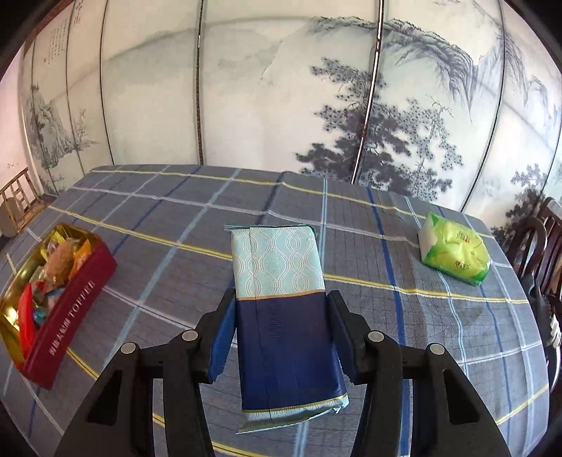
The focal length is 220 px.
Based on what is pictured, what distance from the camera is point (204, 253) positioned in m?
0.286

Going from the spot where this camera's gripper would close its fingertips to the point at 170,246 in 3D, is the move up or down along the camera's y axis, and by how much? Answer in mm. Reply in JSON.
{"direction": "up", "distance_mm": 24}

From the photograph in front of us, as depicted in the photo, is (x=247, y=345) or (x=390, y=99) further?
(x=390, y=99)

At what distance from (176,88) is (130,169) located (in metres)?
0.294

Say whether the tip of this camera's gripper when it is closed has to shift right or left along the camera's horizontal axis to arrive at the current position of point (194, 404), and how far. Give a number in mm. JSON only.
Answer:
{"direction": "left", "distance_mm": 26}

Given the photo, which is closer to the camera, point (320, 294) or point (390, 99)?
point (320, 294)

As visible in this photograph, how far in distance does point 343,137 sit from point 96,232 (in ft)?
2.084

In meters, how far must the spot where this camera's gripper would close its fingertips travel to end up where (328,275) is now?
0.155

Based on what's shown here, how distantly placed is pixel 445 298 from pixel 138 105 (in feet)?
3.254

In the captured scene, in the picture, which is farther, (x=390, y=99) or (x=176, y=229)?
(x=390, y=99)

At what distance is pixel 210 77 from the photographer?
478mm

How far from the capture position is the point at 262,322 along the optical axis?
0.346ft

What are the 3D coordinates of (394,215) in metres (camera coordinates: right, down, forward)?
(0.228, -0.046, 0.396)

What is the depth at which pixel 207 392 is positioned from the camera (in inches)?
6.05

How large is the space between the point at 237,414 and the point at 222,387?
0.030 m

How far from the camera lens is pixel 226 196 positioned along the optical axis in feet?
1.316

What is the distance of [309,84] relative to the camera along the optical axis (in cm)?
46.1

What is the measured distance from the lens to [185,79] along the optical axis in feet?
1.583

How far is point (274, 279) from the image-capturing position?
0.397ft

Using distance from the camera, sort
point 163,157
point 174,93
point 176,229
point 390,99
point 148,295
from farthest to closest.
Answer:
point 163,157, point 174,93, point 390,99, point 176,229, point 148,295

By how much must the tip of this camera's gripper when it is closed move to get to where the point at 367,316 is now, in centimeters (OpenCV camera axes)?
(9.9, 5.6, 10.0)

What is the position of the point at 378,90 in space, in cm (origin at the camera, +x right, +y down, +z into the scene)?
(25.3, -38.5, 42.7)

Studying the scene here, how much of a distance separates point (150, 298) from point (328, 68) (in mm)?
614

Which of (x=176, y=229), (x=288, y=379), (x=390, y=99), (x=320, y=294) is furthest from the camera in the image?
(x=390, y=99)

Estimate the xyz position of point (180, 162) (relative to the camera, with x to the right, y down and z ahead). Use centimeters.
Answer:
(-36.5, -27.2, 68.2)

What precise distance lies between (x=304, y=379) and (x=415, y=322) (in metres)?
0.203

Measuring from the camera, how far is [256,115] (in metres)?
0.545
